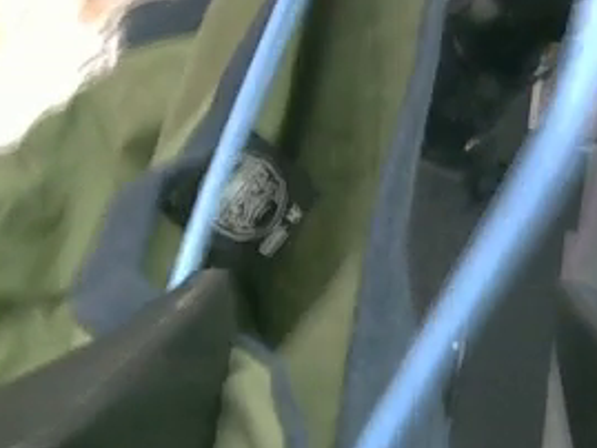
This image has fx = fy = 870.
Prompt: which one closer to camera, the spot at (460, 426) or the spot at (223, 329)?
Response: The nearer one is the spot at (223, 329).

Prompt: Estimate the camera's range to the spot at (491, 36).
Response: The spot at (491, 36) sits about 52.1 cm away.

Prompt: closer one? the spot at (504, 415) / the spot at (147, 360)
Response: Closer: the spot at (147, 360)

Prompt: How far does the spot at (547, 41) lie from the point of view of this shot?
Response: Around 51.5 cm.

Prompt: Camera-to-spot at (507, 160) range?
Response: The camera is 53.9 cm from the spot at (507, 160).

